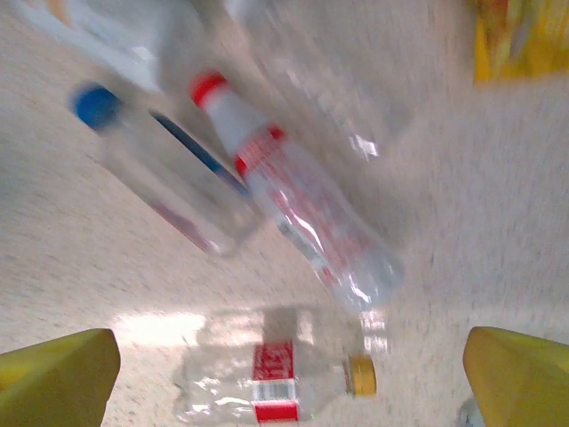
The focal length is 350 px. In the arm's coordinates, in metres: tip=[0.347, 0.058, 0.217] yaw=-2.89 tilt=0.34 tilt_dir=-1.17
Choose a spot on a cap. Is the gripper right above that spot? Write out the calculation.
Cap: at (362, 365)
Going straight down, the gripper lands at: (300, 241)
Gap right in the picture ≈ 0.049 m
Gap up in the picture ≈ -0.103 m
Picture right, in the arm's axes = (cos(yaw), sin(yaw)) = (cos(-2.89), sin(-2.89)) = (-0.969, -0.249)
Picture up, in the arm's axes = (-sin(yaw), cos(yaw)) = (0.249, -0.969)
Move = gap right × picture right + gap up × picture up = 0.049 × (-0.969, -0.249) + (-0.103) × (0.249, -0.969) = (-0.073, 0.088) m
New position = tip + move = (0.347, 0.058) + (-0.073, 0.088) = (0.274, 0.146) m
Distance to move = √((-0.073)² + 0.088²) = 0.114 m
Lined up (within 0.02 m)? 0.114 ≥ 0.02, so no
